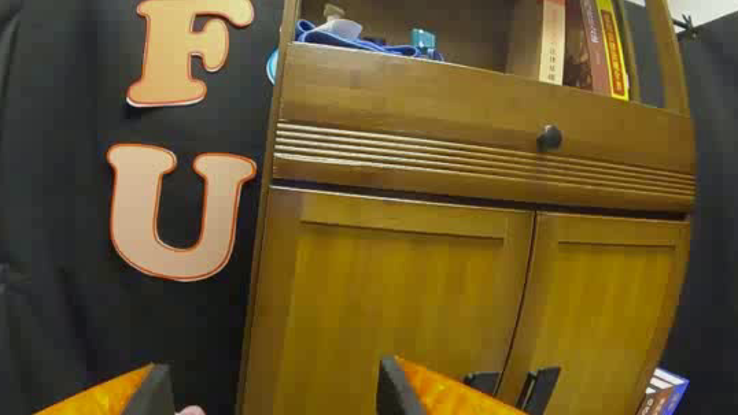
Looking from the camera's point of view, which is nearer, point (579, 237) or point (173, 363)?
point (579, 237)

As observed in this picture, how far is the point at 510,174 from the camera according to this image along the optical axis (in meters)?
0.442

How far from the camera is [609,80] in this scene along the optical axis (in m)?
0.619

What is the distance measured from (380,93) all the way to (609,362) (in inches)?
19.94

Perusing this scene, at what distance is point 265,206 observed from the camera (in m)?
0.411

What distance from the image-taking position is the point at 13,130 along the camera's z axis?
2.470ft

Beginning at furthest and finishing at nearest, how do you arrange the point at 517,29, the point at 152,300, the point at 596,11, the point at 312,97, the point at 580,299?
the point at 152,300
the point at 517,29
the point at 596,11
the point at 580,299
the point at 312,97

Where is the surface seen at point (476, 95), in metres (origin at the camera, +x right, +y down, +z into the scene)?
(0.115, -0.127, 0.432)

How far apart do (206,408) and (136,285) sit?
1.348 feet

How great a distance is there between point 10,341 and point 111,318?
27.8cm

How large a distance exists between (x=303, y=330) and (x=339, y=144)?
0.213 m

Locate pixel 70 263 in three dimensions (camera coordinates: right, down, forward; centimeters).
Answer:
(-70.2, 17.4, 87.0)

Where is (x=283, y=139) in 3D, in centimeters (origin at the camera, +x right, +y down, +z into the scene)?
(-8.1, -7.4, 40.7)

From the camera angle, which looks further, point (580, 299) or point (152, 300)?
point (152, 300)

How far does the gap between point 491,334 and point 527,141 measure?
23.9 centimetres

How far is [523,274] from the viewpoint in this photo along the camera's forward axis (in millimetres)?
466

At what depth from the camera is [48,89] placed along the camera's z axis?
0.801m

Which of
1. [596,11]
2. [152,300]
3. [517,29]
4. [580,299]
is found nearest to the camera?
[580,299]

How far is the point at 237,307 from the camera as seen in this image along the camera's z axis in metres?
0.935

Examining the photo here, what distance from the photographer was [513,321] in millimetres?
469

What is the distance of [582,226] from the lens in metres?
0.474

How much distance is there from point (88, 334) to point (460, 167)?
3.255 ft

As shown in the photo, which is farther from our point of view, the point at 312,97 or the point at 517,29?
the point at 517,29
